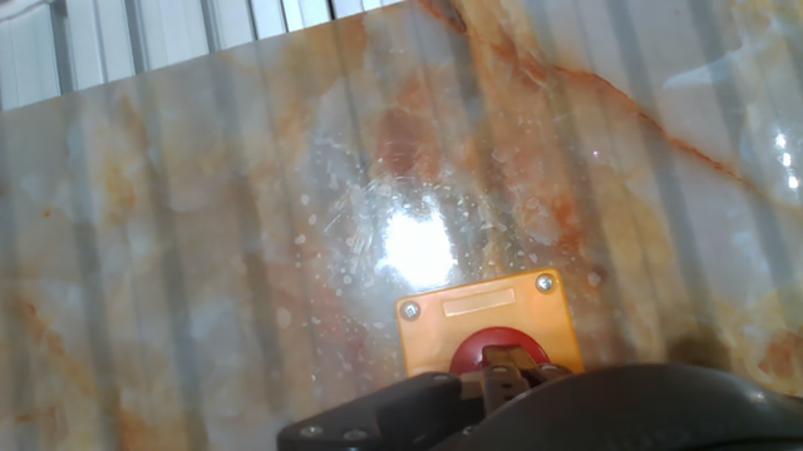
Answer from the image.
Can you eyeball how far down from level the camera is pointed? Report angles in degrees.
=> 81
